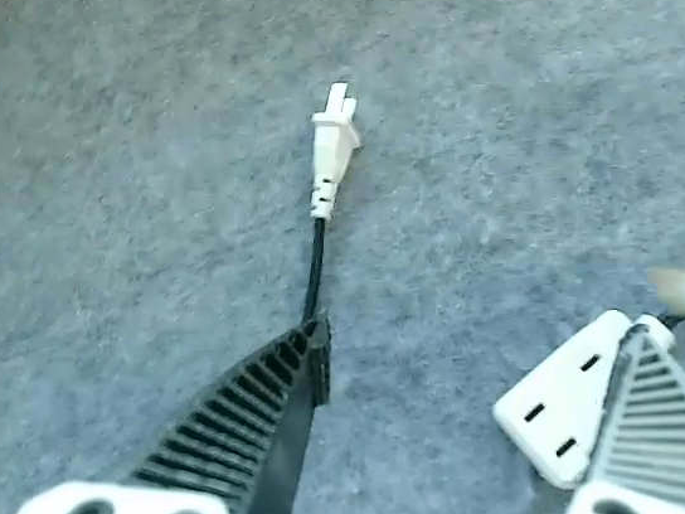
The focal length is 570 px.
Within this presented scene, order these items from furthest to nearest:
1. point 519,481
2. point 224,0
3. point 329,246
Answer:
point 224,0 > point 329,246 > point 519,481

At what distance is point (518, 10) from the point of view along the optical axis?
0.748 feet

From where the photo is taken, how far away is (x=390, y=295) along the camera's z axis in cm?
20.0

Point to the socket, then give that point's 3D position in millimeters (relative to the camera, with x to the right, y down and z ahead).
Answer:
(564,407), at (63, 43, 162)

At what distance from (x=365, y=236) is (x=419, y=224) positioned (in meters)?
0.020

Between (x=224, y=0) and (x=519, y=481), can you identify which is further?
(x=224, y=0)

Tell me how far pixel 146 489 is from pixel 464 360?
4.83 inches

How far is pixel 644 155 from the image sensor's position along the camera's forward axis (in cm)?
19.2

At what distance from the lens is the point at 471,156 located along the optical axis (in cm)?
21.0

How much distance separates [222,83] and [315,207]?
0.275ft

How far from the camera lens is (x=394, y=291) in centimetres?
20.0

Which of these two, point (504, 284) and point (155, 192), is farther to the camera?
point (155, 192)

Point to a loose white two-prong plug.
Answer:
[334, 141]

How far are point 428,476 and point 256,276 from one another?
93 mm

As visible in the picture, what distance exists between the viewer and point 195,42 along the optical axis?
270 millimetres

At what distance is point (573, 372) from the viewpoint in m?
0.164

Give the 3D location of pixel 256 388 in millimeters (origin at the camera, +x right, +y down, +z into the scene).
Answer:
(-16, 24, 106)

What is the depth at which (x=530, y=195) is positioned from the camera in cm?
19.8

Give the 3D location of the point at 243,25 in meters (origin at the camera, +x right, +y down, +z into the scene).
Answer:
(-0.046, -0.108, 0.266)
